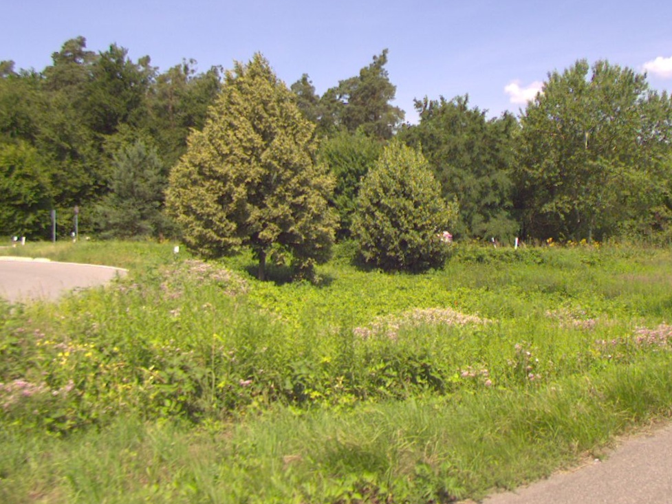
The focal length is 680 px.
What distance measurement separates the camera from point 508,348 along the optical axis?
571 inches

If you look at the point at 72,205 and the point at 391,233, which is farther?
the point at 72,205

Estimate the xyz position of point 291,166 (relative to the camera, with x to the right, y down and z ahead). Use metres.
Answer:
(-1.76, -3.27, 27.10)

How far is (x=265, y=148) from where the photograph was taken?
28851 mm

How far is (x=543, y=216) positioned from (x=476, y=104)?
44.0ft

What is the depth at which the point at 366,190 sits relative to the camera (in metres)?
36.2

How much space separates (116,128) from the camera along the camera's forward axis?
2664 inches

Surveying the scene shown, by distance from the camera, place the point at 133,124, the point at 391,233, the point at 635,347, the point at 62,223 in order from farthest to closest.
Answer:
the point at 133,124 > the point at 62,223 > the point at 391,233 > the point at 635,347

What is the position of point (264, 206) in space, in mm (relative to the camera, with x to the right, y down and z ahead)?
(-2961, -1819, 28516)

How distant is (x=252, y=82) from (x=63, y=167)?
41.3 meters

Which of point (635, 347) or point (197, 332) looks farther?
point (635, 347)

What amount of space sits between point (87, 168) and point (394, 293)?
47.2m

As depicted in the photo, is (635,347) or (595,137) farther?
(595,137)

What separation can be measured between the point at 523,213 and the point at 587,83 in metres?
11.4

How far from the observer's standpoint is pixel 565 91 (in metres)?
50.0

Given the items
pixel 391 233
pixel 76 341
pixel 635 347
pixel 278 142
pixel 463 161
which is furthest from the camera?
pixel 463 161

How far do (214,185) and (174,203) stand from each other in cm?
257

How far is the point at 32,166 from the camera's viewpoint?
64818mm

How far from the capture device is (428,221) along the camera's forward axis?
3453cm

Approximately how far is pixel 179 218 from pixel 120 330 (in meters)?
21.7

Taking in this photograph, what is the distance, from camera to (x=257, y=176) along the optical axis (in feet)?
88.8

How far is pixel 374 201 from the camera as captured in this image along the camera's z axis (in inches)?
1415

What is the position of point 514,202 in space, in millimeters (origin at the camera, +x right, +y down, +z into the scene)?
(15264, -4078, 57915)
